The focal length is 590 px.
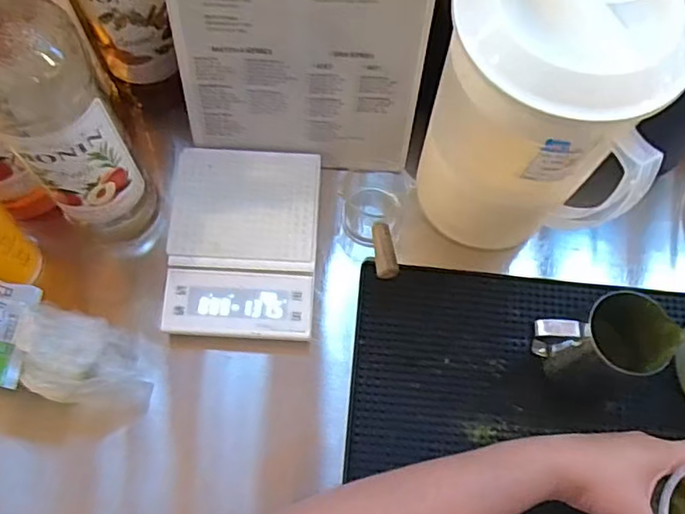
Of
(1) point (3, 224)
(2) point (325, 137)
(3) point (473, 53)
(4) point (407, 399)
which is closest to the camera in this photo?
(3) point (473, 53)

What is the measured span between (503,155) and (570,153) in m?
0.04

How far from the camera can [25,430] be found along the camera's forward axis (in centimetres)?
51.6

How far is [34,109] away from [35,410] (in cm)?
27.6

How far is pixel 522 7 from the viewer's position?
1.275 feet

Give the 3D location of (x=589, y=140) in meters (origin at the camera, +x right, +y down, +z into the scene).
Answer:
(0.165, -0.076, 0.401)

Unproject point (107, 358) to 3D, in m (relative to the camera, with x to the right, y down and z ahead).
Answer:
(-0.196, 0.085, 0.481)

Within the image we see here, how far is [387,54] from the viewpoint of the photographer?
50.1 cm

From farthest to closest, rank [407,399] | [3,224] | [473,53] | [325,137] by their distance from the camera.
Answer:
[325,137] > [407,399] > [3,224] > [473,53]

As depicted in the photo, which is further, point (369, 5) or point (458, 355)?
point (458, 355)

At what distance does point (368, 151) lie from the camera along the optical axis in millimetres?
572

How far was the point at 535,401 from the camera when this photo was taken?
509 millimetres

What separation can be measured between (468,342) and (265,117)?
0.903 feet

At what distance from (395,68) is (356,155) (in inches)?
3.73

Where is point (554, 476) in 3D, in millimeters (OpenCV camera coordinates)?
(143, 148, 379)

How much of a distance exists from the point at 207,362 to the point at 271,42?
2.734ft

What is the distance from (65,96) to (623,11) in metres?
0.36

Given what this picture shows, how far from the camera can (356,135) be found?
559 mm

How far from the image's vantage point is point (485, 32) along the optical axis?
1.262ft

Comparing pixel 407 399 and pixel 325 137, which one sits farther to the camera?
pixel 325 137

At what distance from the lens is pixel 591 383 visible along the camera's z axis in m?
0.51

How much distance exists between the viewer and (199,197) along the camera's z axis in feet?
1.79

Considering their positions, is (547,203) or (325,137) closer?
(547,203)
